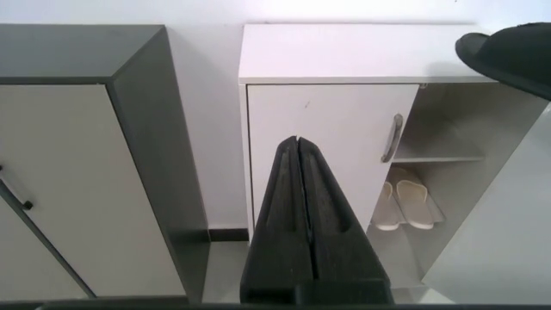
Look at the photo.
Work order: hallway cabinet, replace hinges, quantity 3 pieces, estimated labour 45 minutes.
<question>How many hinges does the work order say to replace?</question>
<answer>The work order says to replace 3 hinges.</answer>
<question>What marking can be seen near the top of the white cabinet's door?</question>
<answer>There is a small dark mark near the top of the door, which is otherwise plain.</answer>
<question>how far past pixel [63, 132] is pixel [455, 174], depth-wise
Reply in plain English.</question>
<answer>The additional distance from the camera to pixel [455, 174], beyond pixel [63, 132], is 191 mm.</answer>
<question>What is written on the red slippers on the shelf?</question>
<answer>The slippers are not red; they are a pale, whitish beige, and no writing can be seen on them.</answer>
<question>How much greater is the camera distance to pixel [216, 77] than to the dark cabinet at [77, 52]? Reply in plain English.</question>
<answer>The depth of pixel [216, 77] exceeds that of the dark cabinet at [77, 52] by 182 mm.</answer>
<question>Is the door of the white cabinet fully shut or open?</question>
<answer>The white cabinet's door is open.</answer>
